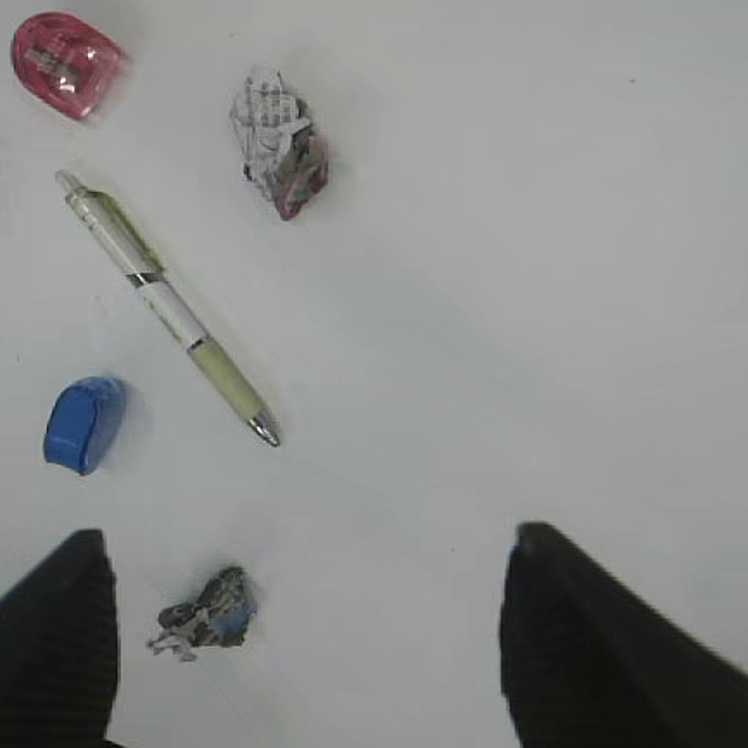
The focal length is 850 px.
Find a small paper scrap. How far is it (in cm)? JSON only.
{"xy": [209, 615], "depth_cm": 34.2}
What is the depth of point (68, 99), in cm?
35.7
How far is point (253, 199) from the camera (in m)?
0.362
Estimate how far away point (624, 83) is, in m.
0.347
